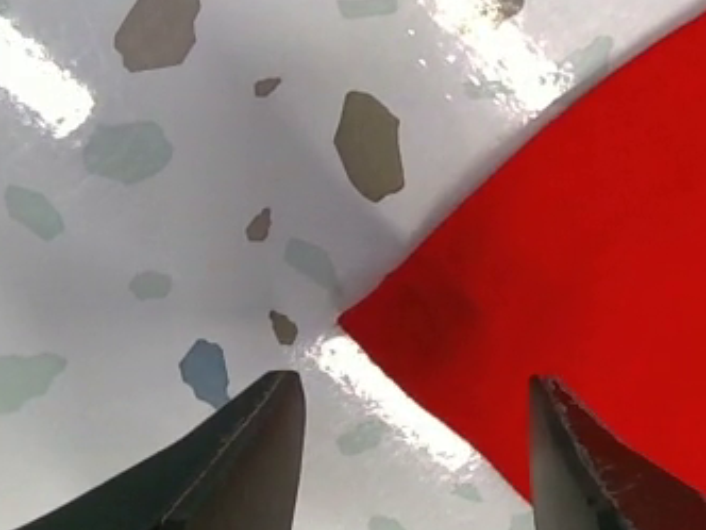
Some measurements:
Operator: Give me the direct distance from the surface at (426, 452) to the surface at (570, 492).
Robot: 8.8 cm
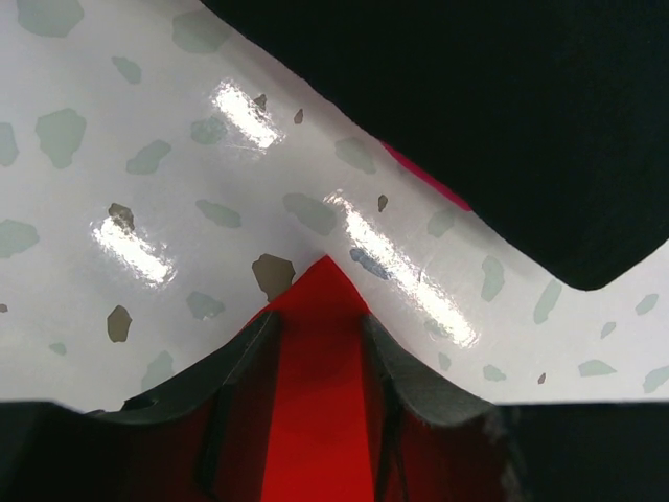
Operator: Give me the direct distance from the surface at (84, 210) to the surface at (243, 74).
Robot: 7.1 cm
